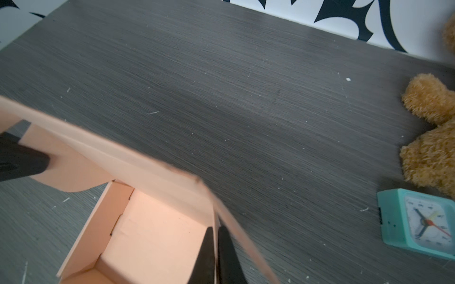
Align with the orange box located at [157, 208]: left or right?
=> Left
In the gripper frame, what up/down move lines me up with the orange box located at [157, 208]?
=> Down 8.6 centimetres
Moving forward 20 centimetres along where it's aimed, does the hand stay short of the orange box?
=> No
